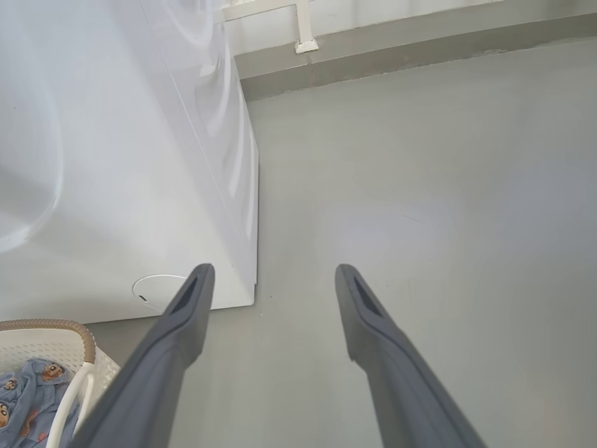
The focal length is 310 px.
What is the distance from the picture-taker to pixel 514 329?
0.393m

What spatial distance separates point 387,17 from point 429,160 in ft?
1.908

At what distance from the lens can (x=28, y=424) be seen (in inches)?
14.09

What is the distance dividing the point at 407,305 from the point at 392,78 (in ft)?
2.179

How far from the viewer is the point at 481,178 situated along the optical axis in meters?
0.571

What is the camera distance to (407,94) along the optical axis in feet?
2.579

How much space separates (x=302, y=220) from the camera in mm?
567

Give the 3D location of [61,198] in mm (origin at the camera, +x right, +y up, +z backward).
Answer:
(-225, 24, -261)

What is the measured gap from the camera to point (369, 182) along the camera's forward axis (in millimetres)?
608

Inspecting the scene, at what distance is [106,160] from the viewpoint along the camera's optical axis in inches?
9.33

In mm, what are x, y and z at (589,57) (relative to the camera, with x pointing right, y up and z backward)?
(716, 409, -770)

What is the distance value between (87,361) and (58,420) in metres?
0.065

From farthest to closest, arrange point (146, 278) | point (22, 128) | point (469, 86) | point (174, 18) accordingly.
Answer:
1. point (469, 86)
2. point (146, 278)
3. point (174, 18)
4. point (22, 128)

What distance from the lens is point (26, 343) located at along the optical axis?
0.360 metres

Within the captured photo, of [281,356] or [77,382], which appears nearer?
[77,382]

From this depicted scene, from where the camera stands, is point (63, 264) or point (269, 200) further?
point (269, 200)

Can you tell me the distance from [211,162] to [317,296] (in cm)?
25.6

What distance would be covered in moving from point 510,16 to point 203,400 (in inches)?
45.35

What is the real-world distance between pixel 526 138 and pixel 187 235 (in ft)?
2.177

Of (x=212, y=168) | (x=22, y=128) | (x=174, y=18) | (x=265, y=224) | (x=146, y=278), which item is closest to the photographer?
(x=22, y=128)

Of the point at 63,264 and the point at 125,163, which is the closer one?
the point at 125,163

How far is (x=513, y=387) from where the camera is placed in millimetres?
352

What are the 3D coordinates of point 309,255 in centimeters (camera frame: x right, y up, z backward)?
(1.8, -5.2, -51.3)
